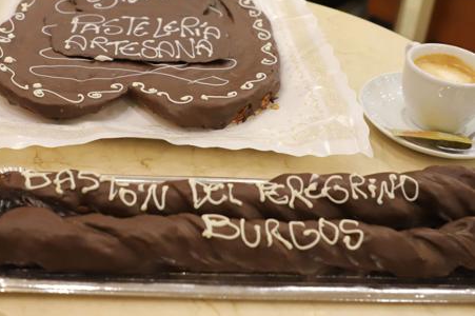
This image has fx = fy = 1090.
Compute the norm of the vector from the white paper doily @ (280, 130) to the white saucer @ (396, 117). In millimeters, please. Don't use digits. One hundred twenty-one millimetres.
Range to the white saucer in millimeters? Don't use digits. One thousand twenty millimetres.
